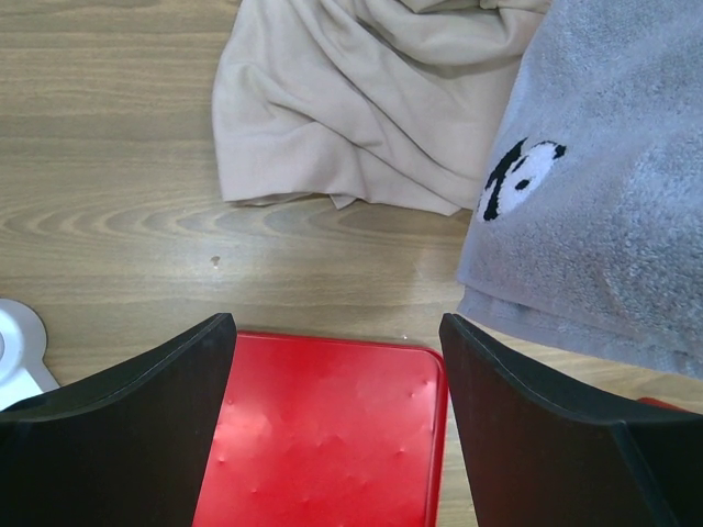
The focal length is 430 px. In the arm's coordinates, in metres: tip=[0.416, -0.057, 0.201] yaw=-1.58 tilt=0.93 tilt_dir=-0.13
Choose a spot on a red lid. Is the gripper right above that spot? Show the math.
Red lid: at (327, 439)
Going straight down, the gripper lands at: (310, 305)
Error right in the picture ≈ 0.013 m
Error up in the picture ≈ -0.102 m
Picture right, in the arm's axes = (cos(yaw), sin(yaw)) = (cos(-1.58), sin(-1.58)) = (-0.009, -1.000)
Picture up, in the arm's axes = (-sin(yaw), cos(yaw)) = (1.000, -0.009)
Move = error right × picture right + error up × picture up = 0.013 × (-0.009, -1.000) + (-0.102) × (1.000, -0.009) = (-0.102, -0.012) m
Target = tip + move = (0.416, -0.057) + (-0.102, -0.012) = (0.314, -0.069) m
Distance to move = √((-0.102)² + (-0.012)²) = 0.103 m
Lined up (within 0.02 m)? 0.103 ≥ 0.02, so no
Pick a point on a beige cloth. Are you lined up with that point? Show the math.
Beige cloth: at (371, 101)
Going straight down, the gripper lands at: (310, 305)
Error right in the picture ≈ 0.042 m
Error up in the picture ≈ 0.148 m
Picture right, in the arm's axes = (cos(yaw), sin(yaw)) = (cos(-1.58), sin(-1.58)) = (-0.009, -1.000)
Picture up, in the arm's axes = (-sin(yaw), cos(yaw)) = (1.000, -0.009)
Move = error right × picture right + error up × picture up = 0.042 × (-0.009, -1.000) + 0.148 × (1.000, -0.009) = (0.148, -0.043) m
Target = tip + move = (0.416, -0.057) + (0.148, -0.043) = (0.564, -0.100) m
Distance to move = √(0.148² + (-0.043)²) = 0.154 m
Lined up (within 0.02 m)? 0.154 ≥ 0.02, so no
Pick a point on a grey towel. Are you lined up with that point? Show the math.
Grey towel: at (582, 260)
Going straight down, the gripper lands at: (310, 305)
Error right in the picture ≈ 0.073 m
Error up in the picture ≈ 0.021 m
Picture right, in the arm's axes = (cos(yaw), sin(yaw)) = (cos(-1.58), sin(-1.58)) = (-0.009, -1.000)
Picture up, in the arm's axes = (-sin(yaw), cos(yaw)) = (1.000, -0.009)
Move = error right × picture right + error up × picture up = 0.073 × (-0.009, -1.000) + 0.021 × (1.000, -0.009) = (0.020, -0.073) m
Target = tip + move = (0.416, -0.057) + (0.020, -0.073) = (0.436, -0.130) m
Distance to move = √(0.020² + (-0.073)²) = 0.076 m
Lined up (within 0.02 m)? 0.076 ≥ 0.02, so no
